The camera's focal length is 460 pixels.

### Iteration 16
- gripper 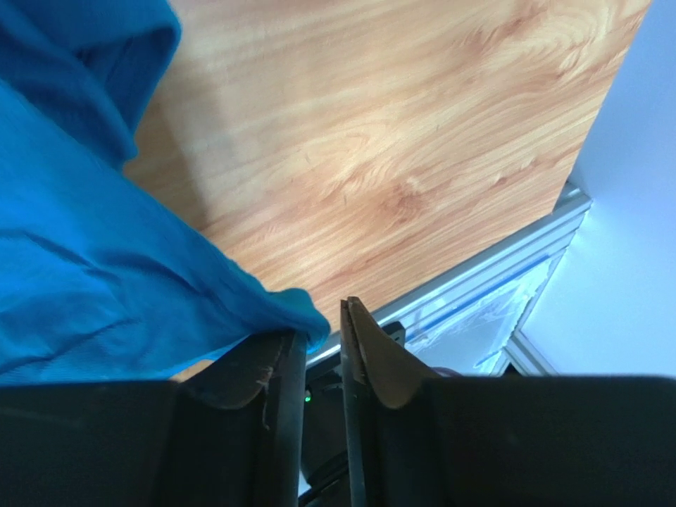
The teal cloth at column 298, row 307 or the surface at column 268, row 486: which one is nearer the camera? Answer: surface at column 268, row 486
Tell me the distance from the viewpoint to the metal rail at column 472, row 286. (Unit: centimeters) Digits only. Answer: 42.2

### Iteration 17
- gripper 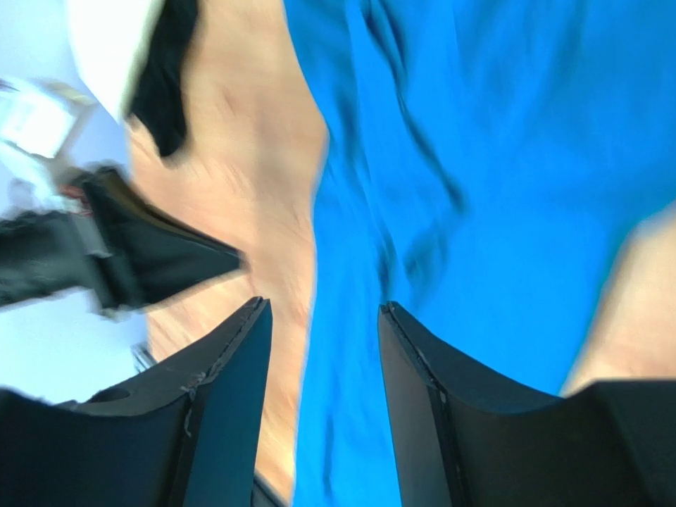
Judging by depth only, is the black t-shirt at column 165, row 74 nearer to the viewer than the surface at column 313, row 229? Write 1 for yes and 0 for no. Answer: 0

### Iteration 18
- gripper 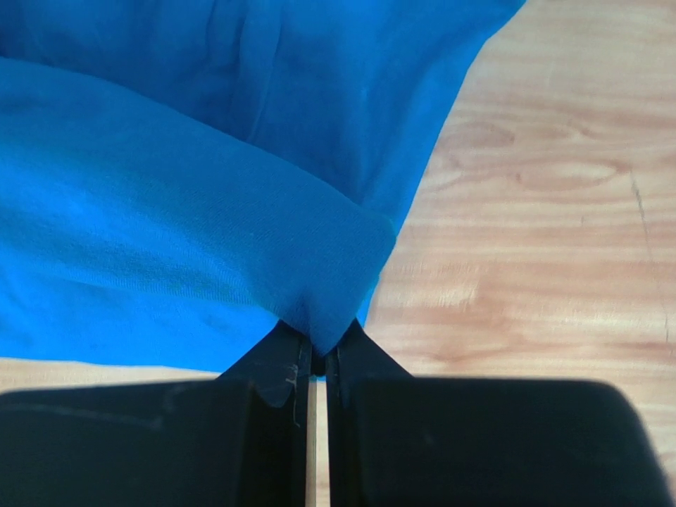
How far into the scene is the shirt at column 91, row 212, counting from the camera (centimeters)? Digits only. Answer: 13.2
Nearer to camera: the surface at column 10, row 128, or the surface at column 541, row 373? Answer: surface at column 10, row 128

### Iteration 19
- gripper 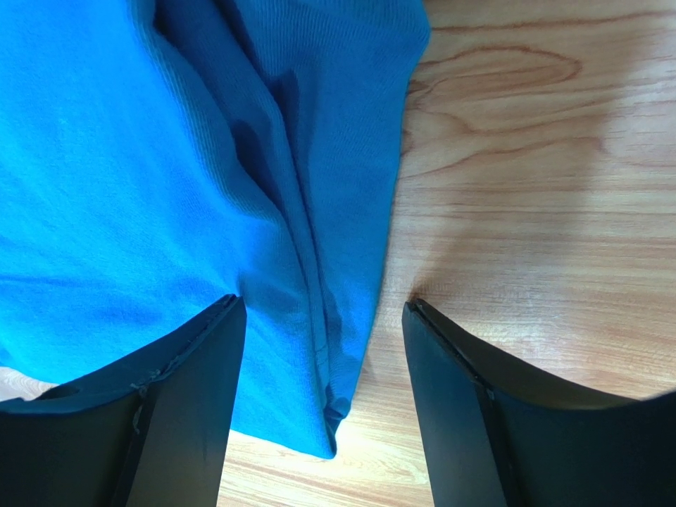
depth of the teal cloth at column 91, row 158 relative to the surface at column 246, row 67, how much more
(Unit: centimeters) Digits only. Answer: 2.7
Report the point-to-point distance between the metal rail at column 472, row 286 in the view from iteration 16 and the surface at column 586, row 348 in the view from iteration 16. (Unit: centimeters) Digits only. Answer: 23.3
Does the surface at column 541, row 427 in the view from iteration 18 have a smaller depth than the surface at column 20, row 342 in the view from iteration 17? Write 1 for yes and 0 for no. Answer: 1
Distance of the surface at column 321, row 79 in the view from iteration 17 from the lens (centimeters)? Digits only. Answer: 33.6
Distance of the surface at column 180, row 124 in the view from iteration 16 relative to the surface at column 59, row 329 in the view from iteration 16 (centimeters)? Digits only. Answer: 9.2
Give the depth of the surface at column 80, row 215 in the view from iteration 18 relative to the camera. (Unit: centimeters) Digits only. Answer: 13.4
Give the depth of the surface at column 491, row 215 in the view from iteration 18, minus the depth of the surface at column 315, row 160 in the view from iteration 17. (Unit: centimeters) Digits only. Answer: -16.3
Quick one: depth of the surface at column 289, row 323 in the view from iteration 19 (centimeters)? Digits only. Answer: 14.4
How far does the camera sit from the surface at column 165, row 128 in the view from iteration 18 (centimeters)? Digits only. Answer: 14.0
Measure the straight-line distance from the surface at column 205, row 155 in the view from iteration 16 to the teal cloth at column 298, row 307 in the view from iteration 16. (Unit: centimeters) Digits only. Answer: 7.9
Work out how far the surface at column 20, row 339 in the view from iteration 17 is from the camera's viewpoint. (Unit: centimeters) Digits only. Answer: 71.3
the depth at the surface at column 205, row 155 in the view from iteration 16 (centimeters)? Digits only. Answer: 17.4
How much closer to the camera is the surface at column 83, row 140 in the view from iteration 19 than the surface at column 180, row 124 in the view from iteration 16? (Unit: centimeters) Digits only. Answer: 3.6
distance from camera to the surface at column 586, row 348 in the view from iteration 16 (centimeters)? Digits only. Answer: 55.2
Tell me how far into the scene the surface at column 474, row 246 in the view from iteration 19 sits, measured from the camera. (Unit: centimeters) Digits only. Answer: 12.8
